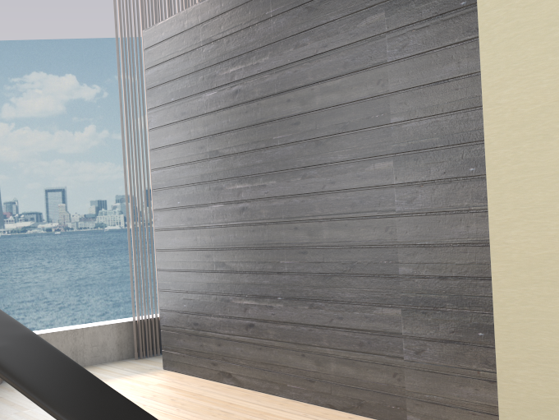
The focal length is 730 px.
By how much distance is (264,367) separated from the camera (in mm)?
3763

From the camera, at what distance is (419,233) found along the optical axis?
9.73 ft

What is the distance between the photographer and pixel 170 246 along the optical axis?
175 inches

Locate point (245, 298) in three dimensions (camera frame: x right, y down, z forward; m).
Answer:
(-0.18, 0.47, 3.87)

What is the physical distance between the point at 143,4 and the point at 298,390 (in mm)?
3001

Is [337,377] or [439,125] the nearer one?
[439,125]

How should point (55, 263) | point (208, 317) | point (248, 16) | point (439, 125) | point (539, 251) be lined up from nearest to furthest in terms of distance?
point (539, 251) → point (439, 125) → point (248, 16) → point (208, 317) → point (55, 263)

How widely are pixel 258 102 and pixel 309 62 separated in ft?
1.35

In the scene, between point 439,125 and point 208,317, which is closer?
point 439,125

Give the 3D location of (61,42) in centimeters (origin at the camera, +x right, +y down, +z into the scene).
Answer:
(-986, -758, 3288)

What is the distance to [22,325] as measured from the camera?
283 cm

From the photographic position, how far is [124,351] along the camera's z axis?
4.98 m

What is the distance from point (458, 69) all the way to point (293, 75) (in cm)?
95

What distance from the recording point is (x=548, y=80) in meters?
1.57

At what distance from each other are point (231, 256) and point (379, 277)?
1074mm

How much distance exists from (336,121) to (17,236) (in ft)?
103

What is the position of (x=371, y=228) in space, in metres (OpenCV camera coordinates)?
(0.40, 0.08, 3.16)

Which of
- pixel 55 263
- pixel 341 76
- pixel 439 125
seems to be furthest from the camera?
pixel 55 263

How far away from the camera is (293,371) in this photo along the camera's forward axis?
141 inches

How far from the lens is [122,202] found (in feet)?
109

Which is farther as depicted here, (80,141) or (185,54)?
(80,141)

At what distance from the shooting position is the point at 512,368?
5.43 ft

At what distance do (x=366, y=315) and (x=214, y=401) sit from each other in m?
0.98
